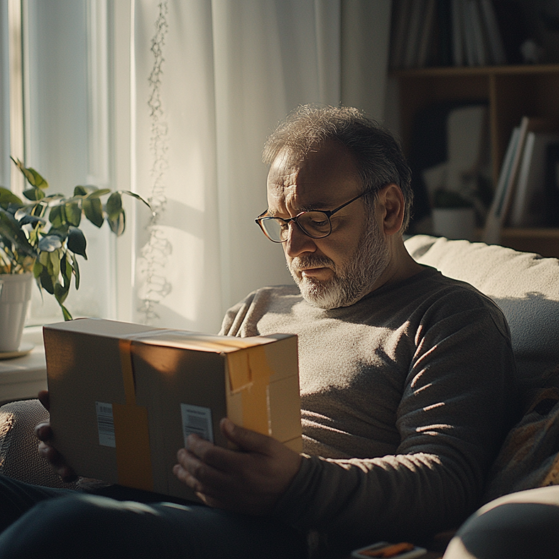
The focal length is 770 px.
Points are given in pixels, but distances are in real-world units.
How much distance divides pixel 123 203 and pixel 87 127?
0.27m

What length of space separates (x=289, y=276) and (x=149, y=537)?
131 cm

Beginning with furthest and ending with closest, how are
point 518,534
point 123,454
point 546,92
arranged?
point 546,92
point 123,454
point 518,534

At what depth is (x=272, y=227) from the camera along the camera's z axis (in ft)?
5.24

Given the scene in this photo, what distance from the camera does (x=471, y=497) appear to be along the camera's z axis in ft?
3.78

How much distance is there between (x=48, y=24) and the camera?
2.08 metres

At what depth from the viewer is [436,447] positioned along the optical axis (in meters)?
1.14

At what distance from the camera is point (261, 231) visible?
215 centimetres

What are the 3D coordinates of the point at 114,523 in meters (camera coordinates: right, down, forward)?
(-0.20, 0.30, 0.94)

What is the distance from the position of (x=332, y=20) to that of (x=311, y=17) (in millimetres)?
91

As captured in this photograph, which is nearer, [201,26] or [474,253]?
[474,253]

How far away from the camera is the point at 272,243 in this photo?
2.16 meters

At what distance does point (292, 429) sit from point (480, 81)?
1971 millimetres

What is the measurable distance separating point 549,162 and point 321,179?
1.36 m

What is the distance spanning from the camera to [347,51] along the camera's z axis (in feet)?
7.95

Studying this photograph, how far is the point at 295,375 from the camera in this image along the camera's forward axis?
3.66 feet

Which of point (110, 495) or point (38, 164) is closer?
point (110, 495)

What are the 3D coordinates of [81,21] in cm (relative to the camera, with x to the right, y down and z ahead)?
(-54, -71, 211)

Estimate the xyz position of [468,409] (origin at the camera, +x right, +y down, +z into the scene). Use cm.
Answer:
(29, 20, 117)

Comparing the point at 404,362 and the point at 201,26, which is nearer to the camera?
the point at 404,362

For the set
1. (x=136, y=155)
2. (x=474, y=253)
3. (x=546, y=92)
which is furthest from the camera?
(x=546, y=92)

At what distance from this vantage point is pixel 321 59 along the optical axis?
7.50ft

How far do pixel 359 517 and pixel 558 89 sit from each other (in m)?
2.01
